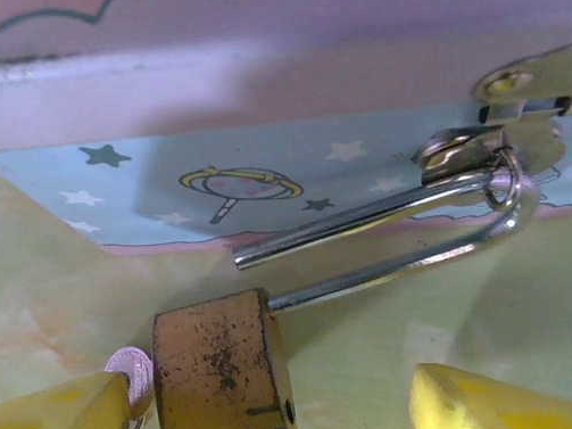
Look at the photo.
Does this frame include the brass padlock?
Yes
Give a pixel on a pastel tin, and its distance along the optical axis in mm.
<235, 11>, 45 mm
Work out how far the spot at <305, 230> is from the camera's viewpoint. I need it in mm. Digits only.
95
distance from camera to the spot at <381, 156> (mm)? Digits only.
75
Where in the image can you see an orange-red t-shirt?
Not in frame
